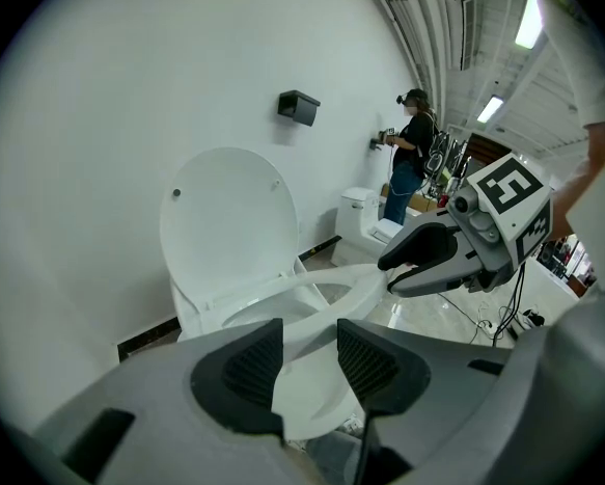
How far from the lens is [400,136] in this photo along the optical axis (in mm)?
1063

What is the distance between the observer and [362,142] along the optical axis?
1.237 metres

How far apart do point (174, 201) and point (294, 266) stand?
15.95 inches

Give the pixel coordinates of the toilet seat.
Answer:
(334, 290)

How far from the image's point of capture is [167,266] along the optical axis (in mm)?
301

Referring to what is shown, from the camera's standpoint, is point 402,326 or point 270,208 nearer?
point 270,208

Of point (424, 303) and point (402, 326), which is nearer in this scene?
point (402, 326)

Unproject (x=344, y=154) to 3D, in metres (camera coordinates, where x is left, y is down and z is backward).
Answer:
(-0.323, -0.696, -1.118)

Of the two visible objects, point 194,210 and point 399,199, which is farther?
point 399,199

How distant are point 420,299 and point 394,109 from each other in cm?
213.9

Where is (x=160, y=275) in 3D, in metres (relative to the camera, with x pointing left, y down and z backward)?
(0.609, 0.140, -0.534)

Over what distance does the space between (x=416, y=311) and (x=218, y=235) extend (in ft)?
4.490

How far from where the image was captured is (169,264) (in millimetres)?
304

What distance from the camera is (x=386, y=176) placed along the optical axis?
2.079 meters

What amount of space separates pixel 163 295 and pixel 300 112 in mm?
1035

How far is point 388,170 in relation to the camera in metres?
2.076

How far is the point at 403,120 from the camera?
1730 mm

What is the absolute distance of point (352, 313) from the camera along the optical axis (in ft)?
0.384
